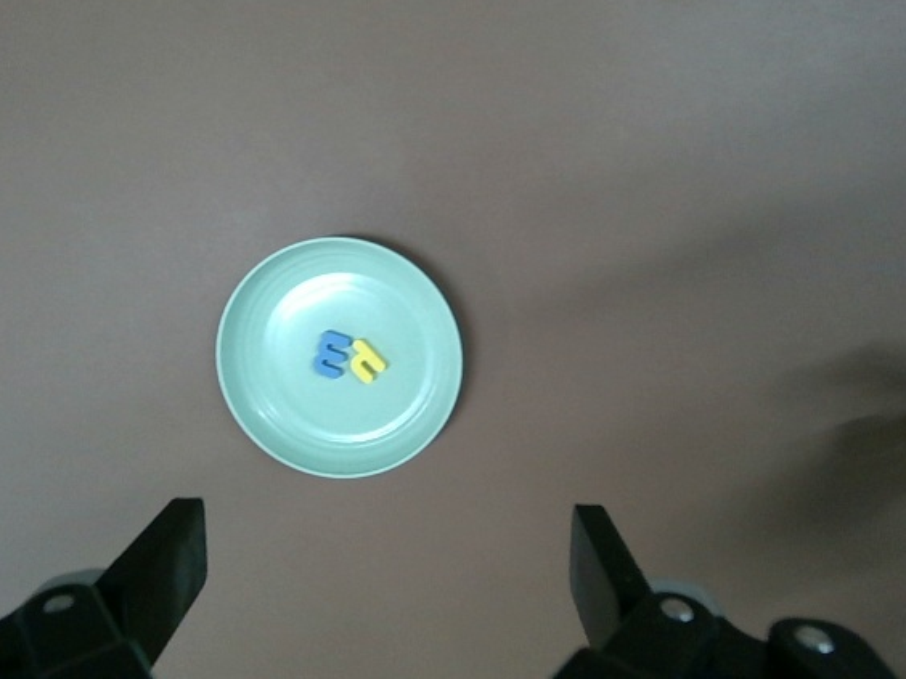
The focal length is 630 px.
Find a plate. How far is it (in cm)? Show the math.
Location: (339, 350)
Edge pixels: (217, 357), (461, 357)
Size in the image = 461 - 217 = 244 px
Actual size ≈ 19.9 cm
Distance from the camera = focal length × actual size / size in the image = 630 × 19.9 / 244 = 51.4 cm
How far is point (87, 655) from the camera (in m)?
0.086
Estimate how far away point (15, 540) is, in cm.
57.0
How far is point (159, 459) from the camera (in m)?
0.550
